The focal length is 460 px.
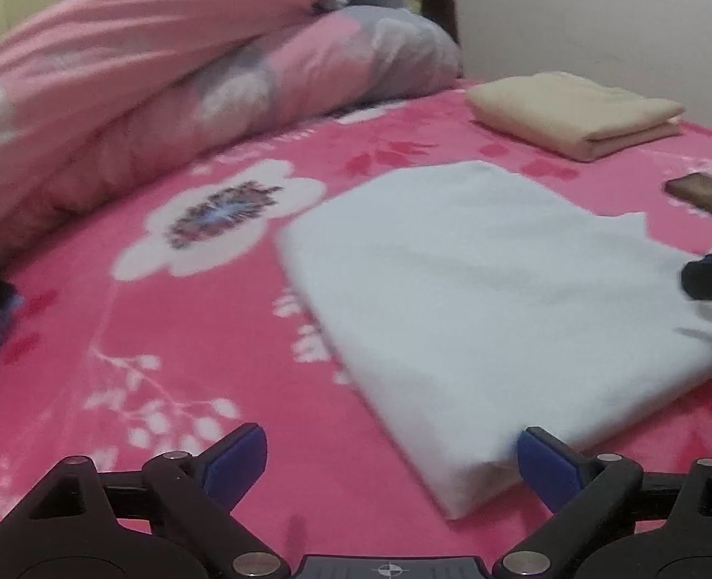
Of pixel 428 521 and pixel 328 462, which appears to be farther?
pixel 328 462

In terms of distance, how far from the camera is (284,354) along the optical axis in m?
0.266

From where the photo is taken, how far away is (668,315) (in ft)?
0.635

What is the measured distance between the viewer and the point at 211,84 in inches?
25.48

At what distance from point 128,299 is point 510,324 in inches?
12.88

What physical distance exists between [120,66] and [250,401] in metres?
0.535

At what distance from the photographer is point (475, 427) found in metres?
0.171

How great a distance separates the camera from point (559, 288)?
0.752ft

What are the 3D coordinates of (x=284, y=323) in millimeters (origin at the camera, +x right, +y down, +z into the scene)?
(-46, 21, 292)

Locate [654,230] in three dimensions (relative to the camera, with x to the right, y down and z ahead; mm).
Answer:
(238, -52, 310)

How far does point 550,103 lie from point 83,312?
0.592 m

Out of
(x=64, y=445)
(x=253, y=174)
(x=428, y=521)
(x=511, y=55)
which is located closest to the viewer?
(x=428, y=521)

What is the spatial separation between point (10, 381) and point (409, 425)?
1.133 ft

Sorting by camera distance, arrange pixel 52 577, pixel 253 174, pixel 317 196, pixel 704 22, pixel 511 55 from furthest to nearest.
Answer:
pixel 511 55 → pixel 704 22 → pixel 253 174 → pixel 317 196 → pixel 52 577

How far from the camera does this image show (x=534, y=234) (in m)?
0.271

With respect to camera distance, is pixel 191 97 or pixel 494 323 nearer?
pixel 494 323

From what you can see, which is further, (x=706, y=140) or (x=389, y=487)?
(x=706, y=140)

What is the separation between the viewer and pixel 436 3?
78.99 inches

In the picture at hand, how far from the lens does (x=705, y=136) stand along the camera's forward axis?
498 mm

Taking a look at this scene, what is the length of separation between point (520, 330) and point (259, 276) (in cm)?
21.3

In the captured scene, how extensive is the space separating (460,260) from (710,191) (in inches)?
11.96

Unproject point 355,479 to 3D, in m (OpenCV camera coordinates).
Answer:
(-0.001, 0.081, 0.185)

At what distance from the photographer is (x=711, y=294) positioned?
15.8 centimetres
